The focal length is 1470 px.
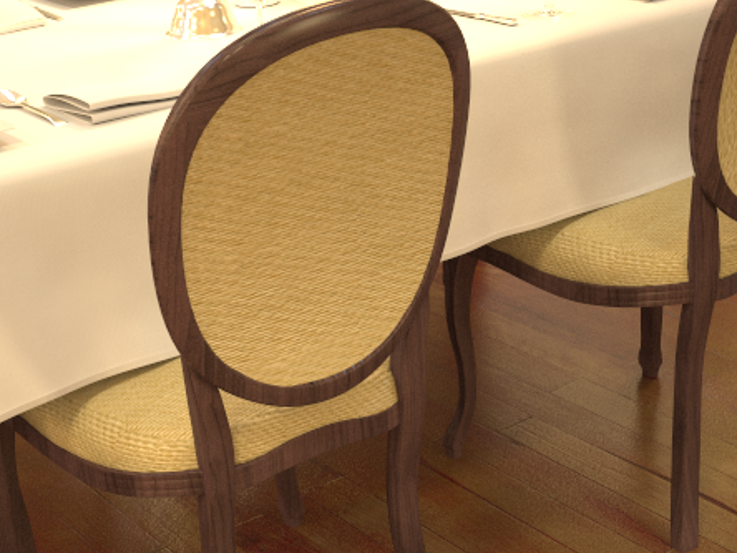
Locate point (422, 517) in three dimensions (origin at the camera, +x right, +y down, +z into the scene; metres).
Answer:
(0.09, 0.39, 2.40)

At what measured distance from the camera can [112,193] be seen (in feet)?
5.87

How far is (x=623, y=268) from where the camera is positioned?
2.21m

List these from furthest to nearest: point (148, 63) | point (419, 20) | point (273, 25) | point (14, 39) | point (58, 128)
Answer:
point (14, 39), point (148, 63), point (58, 128), point (419, 20), point (273, 25)

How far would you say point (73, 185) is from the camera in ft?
5.77

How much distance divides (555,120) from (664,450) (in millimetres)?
691

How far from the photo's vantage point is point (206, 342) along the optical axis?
63.7 inches

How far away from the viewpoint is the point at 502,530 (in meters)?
2.36

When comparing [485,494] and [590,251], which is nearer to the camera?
[590,251]

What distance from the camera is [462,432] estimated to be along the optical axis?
8.43ft

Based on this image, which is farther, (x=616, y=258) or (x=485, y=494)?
(x=485, y=494)

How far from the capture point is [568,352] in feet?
9.76

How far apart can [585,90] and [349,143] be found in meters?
0.69

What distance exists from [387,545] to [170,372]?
2.17ft

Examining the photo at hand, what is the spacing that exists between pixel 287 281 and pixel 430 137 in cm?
24

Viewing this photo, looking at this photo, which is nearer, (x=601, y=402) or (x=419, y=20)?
(x=419, y=20)

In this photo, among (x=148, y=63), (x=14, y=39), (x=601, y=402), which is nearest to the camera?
(x=148, y=63)

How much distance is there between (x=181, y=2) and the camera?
2.32 meters

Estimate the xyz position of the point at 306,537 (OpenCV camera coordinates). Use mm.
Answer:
(-100, 421, 2356)

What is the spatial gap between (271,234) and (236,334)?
12 centimetres

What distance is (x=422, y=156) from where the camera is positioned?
173cm

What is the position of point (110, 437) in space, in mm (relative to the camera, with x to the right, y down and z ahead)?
(-310, 193, 1746)

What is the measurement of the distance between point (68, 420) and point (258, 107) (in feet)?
1.67
